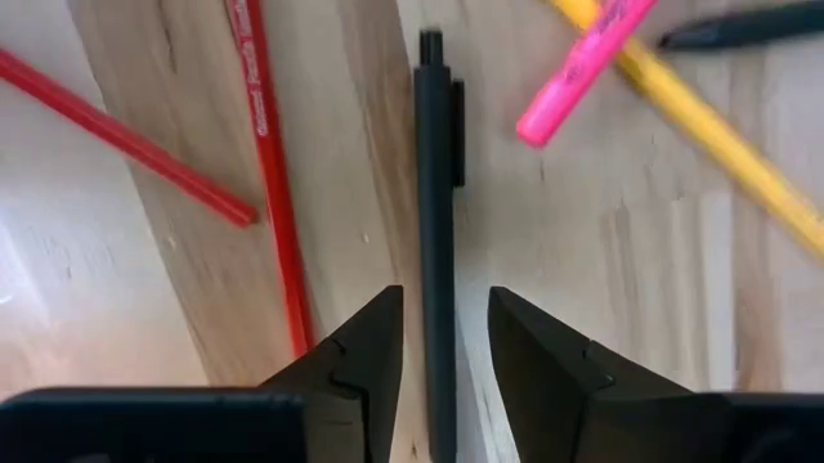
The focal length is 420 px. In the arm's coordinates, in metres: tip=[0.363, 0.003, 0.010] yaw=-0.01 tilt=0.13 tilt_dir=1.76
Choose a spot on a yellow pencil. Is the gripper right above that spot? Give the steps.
Yellow pencil: at (715, 129)
Going straight down, the gripper lands at: (449, 284)
Gap right in the picture ≈ 0.076 m
Gap up in the picture ≈ 0.046 m
Picture right, in the arm's axes = (cos(yaw), sin(yaw)) = (cos(-0.01), sin(-0.01)) = (1.000, -0.010)
Picture up, in the arm's axes = (-sin(yaw), cos(yaw)) = (0.010, 1.000)
Move = gap right × picture right + gap up × picture up = 0.076 × (1.000, -0.010) + 0.046 × (0.010, 1.000) = (0.076, 0.045) m
Target = tip + move = (0.363, 0.003) + (0.076, 0.045) = (0.439, 0.048) m
Length of the move = √(0.076² + 0.045²) = 0.088 m
Lined up (within 0.02 m)? 0.088 ≥ 0.02, so no
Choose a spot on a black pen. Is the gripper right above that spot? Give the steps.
Black pen: at (438, 220)
Going straight down, the gripper lands at: (449, 284)
Gap right in the picture ≈ -0.004 m
Gap up in the picture ≈ 0.020 m
Picture right, in the arm's axes = (cos(yaw), sin(yaw)) = (cos(-0.01), sin(-0.01)) = (1.000, -0.010)
Picture up, in the arm's axes = (-sin(yaw), cos(yaw)) = (0.010, 1.000)
Move = gap right × picture right + gap up × picture up = -0.004 × (1.000, -0.010) + 0.020 × (0.010, 1.000) = (-0.004, 0.020) m
Target = tip + move = (0.363, 0.003) + (-0.004, 0.020) = (0.359, 0.023) m
Length of the move = √((-0.004)² + 0.020²) = 0.02040 m
Lined up (within 0.02 m)? 0.02040 ≥ 0.02, so no
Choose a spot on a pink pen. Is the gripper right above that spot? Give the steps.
Pink pen: at (586, 64)
Going straight down, the gripper lands at: (449, 284)
Gap right in the picture ≈ 0.033 m
Gap up in the picture ≈ 0.061 m
Picture right, in the arm's axes = (cos(yaw), sin(yaw)) = (cos(-0.01), sin(-0.01)) = (1.000, -0.010)
Picture up, in the arm's axes = (-sin(yaw), cos(yaw)) = (0.010, 1.000)
Move = gap right × picture right + gap up × picture up = 0.033 × (1.000, -0.010) + 0.061 × (0.010, 1.000) = (0.034, 0.061) m
Target = tip + move = (0.363, 0.003) + (0.034, 0.061) = (0.397, 0.064) m
Length of the move = √(0.034² + 0.061²) = 0.070 m
Lined up (within 0.02 m)? 0.070 ≥ 0.02, so no
